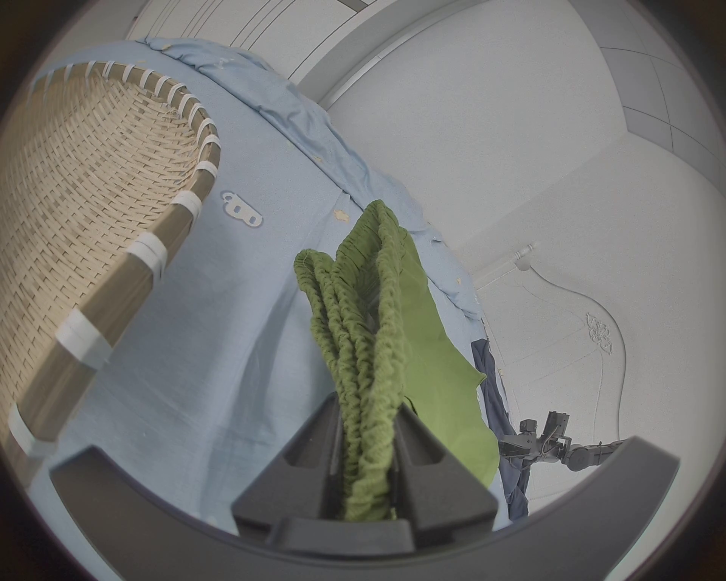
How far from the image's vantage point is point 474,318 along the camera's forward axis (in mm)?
781

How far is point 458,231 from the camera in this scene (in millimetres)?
1582

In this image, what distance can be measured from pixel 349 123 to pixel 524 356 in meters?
1.739

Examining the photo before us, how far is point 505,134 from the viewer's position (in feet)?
3.231

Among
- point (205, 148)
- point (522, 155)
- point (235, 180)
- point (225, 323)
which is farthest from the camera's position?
point (522, 155)

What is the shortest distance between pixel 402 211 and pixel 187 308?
54.9cm

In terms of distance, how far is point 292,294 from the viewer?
173 mm

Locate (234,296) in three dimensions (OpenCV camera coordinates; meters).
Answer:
(-0.094, 0.004, 0.128)

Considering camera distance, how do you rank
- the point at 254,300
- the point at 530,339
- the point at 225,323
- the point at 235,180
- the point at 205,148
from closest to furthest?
the point at 205,148 < the point at 225,323 < the point at 254,300 < the point at 235,180 < the point at 530,339

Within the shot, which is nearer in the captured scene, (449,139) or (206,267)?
(206,267)

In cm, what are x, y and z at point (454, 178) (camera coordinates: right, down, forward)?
(69.1, -85.0, 128.0)

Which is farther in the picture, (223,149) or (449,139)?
(449,139)

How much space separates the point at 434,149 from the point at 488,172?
47.4cm

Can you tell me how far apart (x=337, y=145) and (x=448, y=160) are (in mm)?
1199

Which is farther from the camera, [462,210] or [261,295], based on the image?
[462,210]

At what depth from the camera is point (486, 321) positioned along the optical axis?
3.485 ft

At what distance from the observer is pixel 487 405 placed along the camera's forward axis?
17.90 inches

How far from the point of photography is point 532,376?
2.320ft

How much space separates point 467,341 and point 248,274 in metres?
0.646

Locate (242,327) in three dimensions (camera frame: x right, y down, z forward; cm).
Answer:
(-8.3, 2.5, 12.2)

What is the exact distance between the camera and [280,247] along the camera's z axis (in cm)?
18.9

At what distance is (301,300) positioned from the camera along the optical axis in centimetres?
17.8

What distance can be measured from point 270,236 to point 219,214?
0.055m
